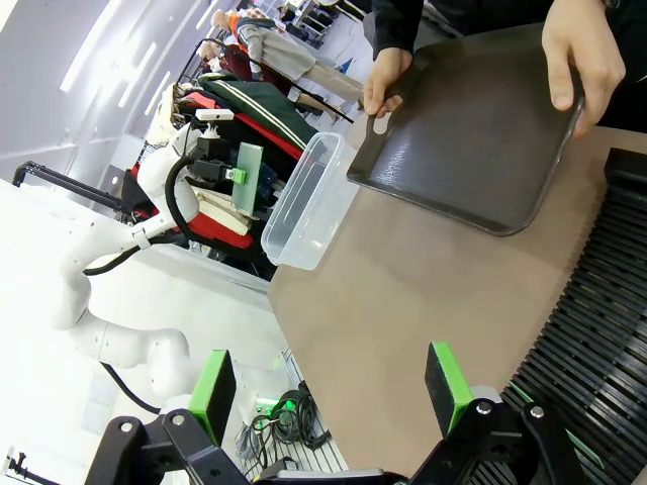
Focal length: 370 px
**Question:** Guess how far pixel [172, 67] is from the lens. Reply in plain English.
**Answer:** Roughly 5.18 metres.

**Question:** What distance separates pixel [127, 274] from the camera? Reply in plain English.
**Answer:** 1.79 metres or so.

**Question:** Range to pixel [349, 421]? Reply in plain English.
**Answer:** Maybe 0.55 metres.

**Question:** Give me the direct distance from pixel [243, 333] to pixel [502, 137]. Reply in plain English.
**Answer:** That's roughly 1.97 metres.

